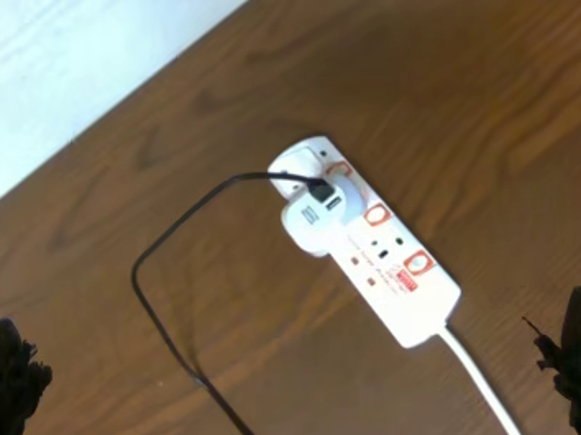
In the robot's view, is the plug wider than 8 centimetres?
No
What should the robot do to move the socket strip at (x=406, y=286) to where the plug at (x=325, y=207) is? Give the distances along the camera's left/right, up/down and forward/back.
Left: 6.4 centimetres, then up: 6.3 centimetres, then forward: 1.2 centimetres
